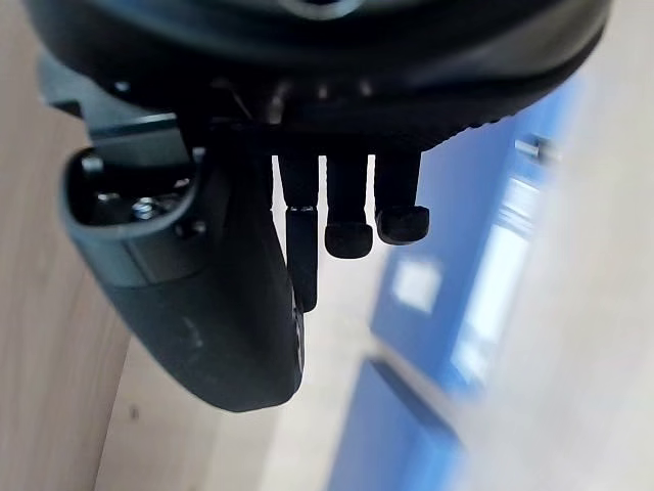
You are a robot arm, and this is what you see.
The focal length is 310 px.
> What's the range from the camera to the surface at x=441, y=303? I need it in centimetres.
29.3cm.
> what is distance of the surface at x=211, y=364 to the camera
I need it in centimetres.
6.6cm.
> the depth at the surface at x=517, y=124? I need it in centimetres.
24.6cm.
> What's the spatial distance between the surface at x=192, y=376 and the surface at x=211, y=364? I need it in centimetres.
0.6cm.
